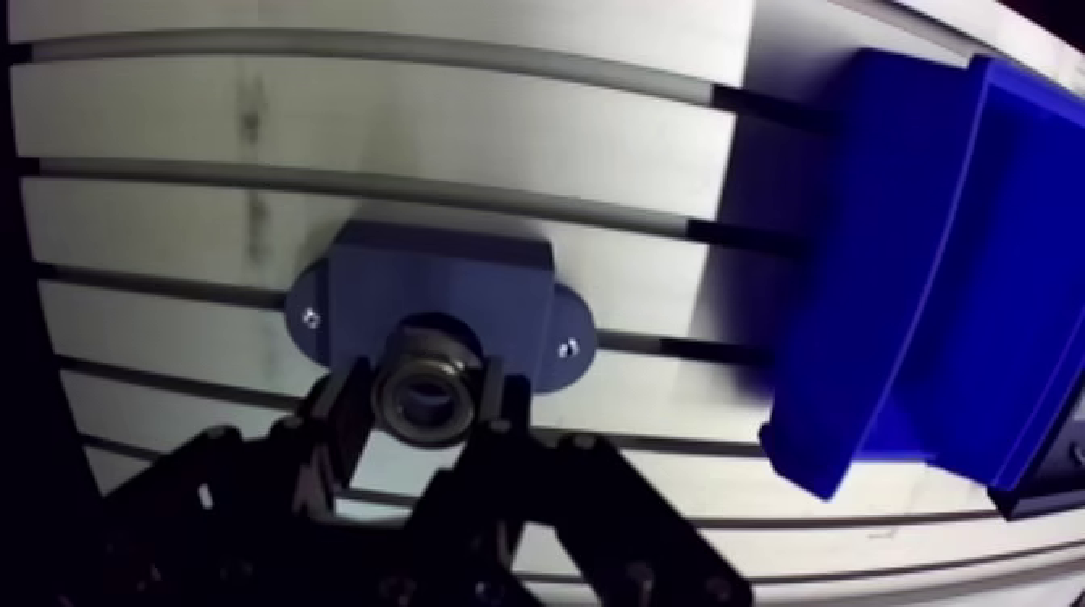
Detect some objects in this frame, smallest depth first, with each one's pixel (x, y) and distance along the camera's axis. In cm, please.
- black plastic part: [507, 299]; 20.5 cm
- blue plastic bin: [938, 318]; 23.3 cm

